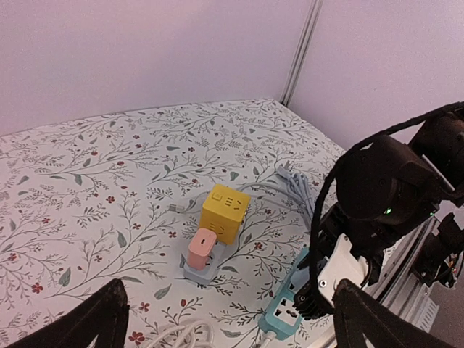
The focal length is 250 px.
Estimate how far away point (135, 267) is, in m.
0.330
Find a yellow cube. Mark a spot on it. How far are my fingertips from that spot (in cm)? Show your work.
Where the fingertips would meet: at (230, 298), depth ≈ 9.3 cm
Yellow cube: at (226, 204), depth ≈ 35.3 cm
Ahead = object depth − fingertip depth = 35.3 − 9.3 = 26.0 cm
Right of the fingertips ≈ -0.5 cm
Down from the fingertips ≈ -0.3 cm
Total distance = √(ahead² + right² + down²) = √(26.0² + (-0.5)² + (-0.3)²) = 26.0 cm
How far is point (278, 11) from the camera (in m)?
0.712
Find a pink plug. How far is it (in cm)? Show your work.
Position in the image: (204, 241)
Edges: (190, 244), (210, 252)
Span in the image = √((210 − 190)² + (252 − 244)²) = 22 px
Real span ≈ 2.8 cm
Depth = focal length × real span ÷ span in the image = 250 × 2.8 ÷ 22 = 31.8 cm
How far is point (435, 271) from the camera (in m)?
0.404
